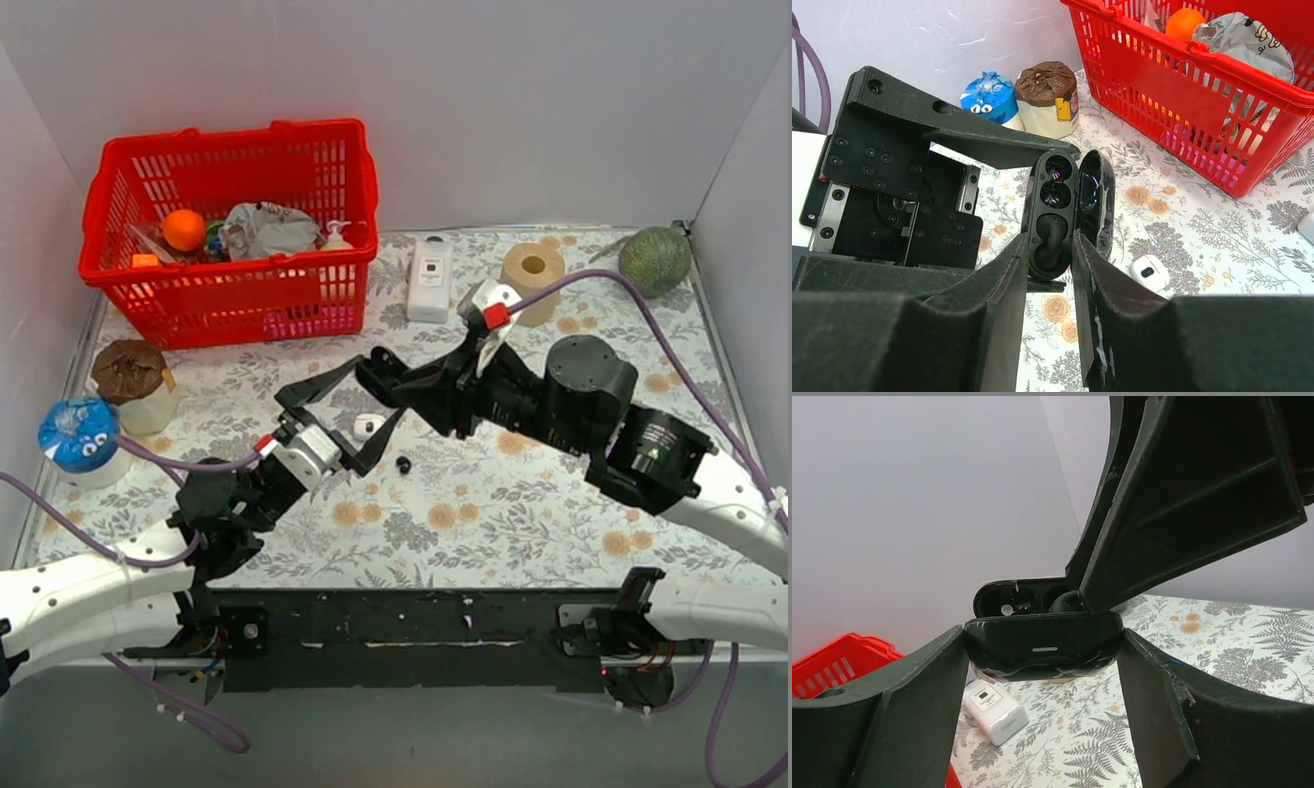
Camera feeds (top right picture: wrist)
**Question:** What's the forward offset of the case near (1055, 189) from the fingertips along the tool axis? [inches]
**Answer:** Approximately 1.2 inches

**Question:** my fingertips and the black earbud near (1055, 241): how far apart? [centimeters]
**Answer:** Approximately 0.5 centimeters

